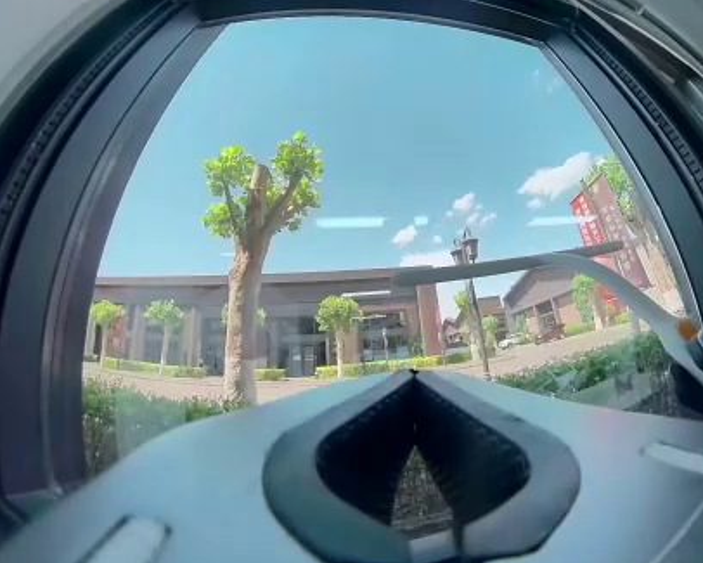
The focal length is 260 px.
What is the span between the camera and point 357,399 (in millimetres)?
86

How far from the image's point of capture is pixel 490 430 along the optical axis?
61 millimetres

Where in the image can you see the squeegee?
(584,265)

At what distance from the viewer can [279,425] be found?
7.3 centimetres

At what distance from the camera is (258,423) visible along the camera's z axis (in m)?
0.074

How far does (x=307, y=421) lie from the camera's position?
0.075 meters

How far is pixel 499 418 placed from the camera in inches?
2.48
